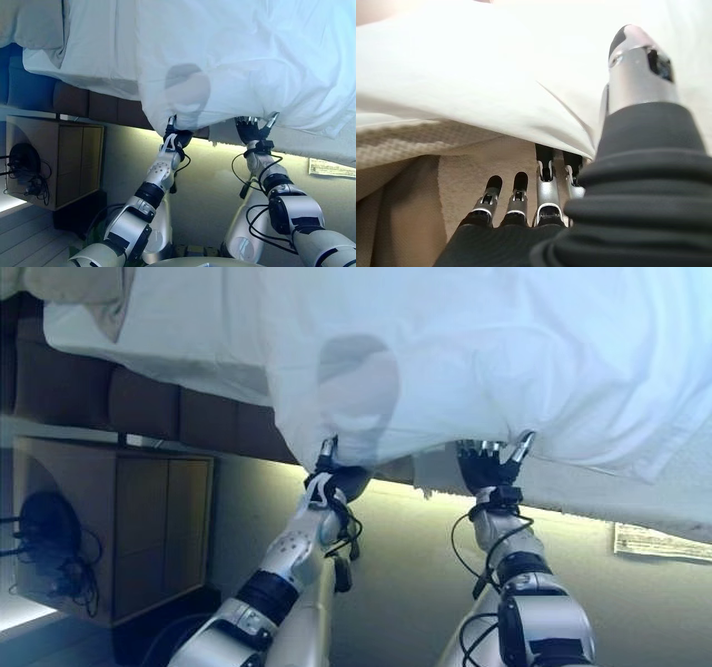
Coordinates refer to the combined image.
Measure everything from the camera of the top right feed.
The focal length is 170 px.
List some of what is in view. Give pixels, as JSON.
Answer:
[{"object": "beige sheet", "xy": [411, 167]}]

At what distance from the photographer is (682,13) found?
0.460 ft
